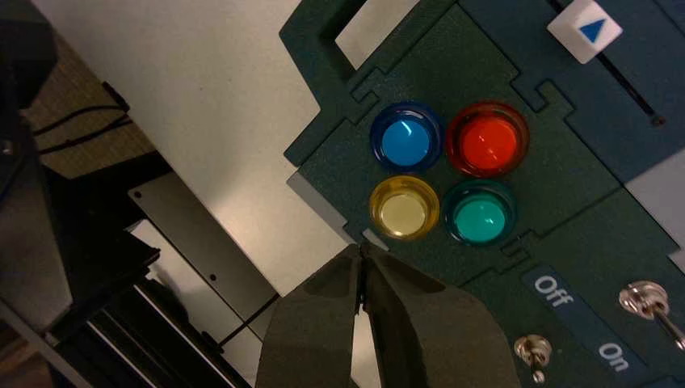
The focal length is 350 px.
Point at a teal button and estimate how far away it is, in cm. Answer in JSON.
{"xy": [479, 217], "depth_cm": 15.1}
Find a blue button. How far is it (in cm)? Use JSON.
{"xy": [405, 145], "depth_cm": 14.9}
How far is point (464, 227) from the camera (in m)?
0.15
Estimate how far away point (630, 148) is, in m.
0.14
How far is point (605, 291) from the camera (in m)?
0.16
